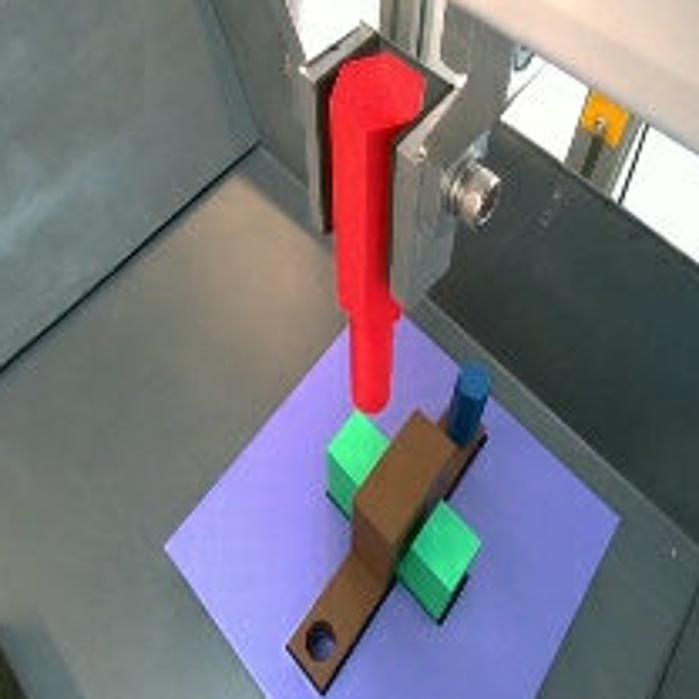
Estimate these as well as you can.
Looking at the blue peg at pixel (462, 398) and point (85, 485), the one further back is point (85, 485).
